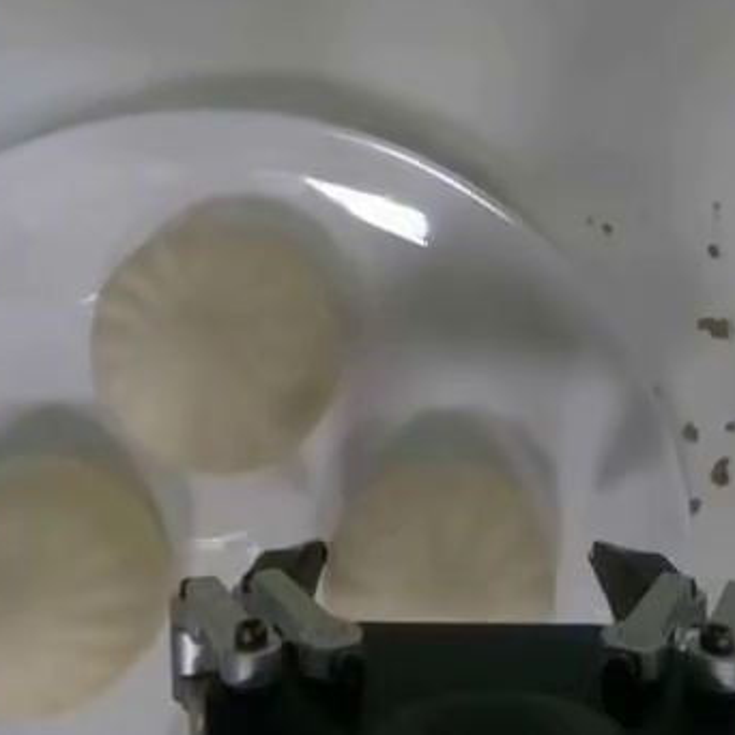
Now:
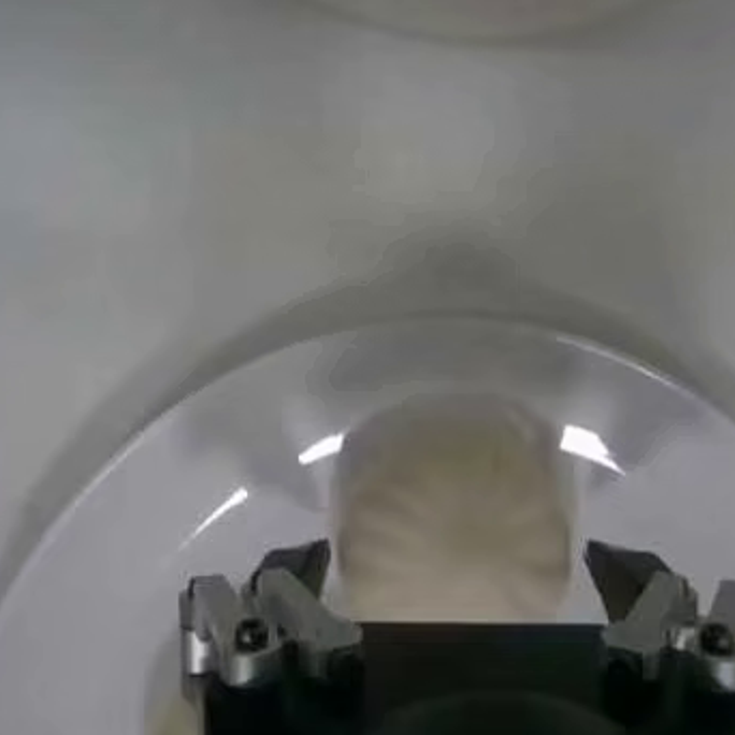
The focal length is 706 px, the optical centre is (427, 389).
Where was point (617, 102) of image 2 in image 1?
out of view
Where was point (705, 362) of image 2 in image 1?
[507, 166]
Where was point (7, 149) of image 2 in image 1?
out of view
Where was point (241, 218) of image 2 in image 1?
out of view
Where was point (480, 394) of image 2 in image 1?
[243, 192]
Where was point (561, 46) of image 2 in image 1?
out of view
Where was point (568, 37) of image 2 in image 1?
out of view
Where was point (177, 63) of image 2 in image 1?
out of view
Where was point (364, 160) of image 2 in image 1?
out of view
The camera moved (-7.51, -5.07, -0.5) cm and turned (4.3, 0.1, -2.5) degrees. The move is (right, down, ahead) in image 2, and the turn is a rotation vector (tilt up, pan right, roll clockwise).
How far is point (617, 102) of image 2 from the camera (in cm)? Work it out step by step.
Match in image 1: out of view, so can't triangulate
Depth by eye ≈ 27.0 cm
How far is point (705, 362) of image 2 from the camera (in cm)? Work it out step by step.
Match in image 1: (507, 166)
Lens distortion: small
Without the rotation = (507, 166) rotated by (-4.3, -0.1, 2.5) degrees = (512, 227)
Disparity in x = 512 − 705 = -193 px
Pixels from centre = 512 − 427 = 85 px
Depth = (focal length × move right − pixels from centre × move ahead) ÷ disparity = (706 × (-7.51) − 85 × (-0.5)) ÷ (-193) = (-5302.06 − (-42.5)) ÷ (-193) = -5259.56 ÷ (-193) = 27.3 cm
